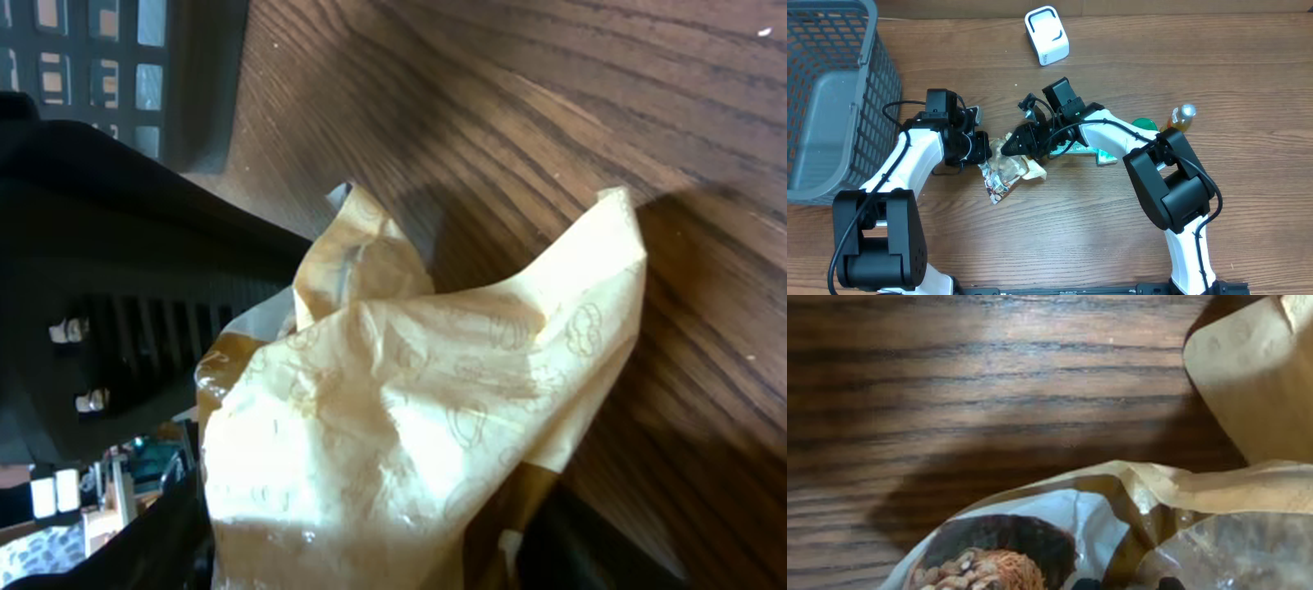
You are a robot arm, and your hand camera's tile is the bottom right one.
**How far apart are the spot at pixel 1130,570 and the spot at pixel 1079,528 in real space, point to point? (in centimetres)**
~1.4 cm

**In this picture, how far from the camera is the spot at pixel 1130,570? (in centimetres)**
11.0 cm, roughly.

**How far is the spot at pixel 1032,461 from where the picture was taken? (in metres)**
0.125 m from the camera.

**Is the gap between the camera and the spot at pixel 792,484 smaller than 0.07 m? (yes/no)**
no

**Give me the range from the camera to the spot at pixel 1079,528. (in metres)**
Maybe 0.111 m.

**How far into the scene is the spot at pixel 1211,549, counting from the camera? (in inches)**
I'd say 4.1 in.

